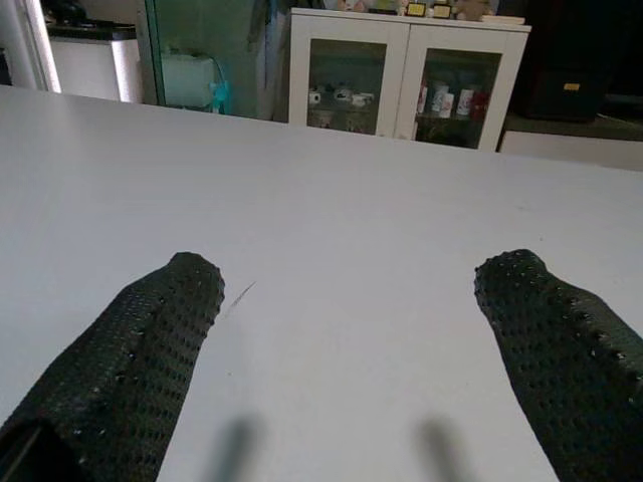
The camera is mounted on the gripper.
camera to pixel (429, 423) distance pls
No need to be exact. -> Somewhere near 18 cm.
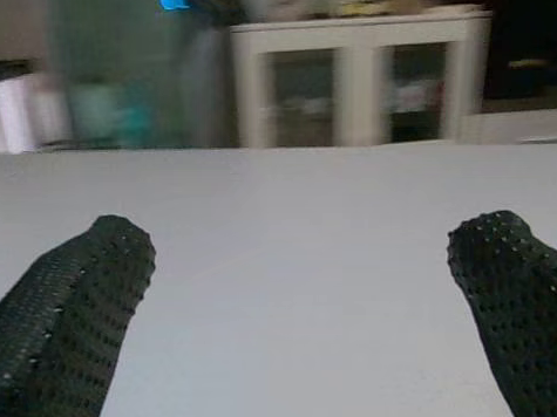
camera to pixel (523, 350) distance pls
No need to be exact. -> Somewhere near 8 cm.
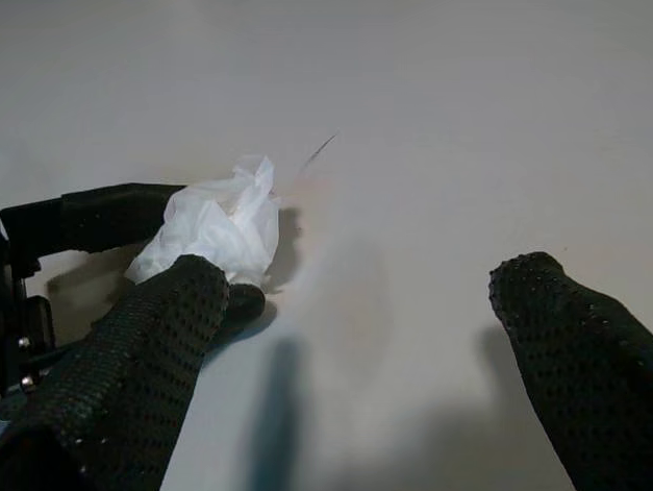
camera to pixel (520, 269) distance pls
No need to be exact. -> Somewhere near 9 cm.
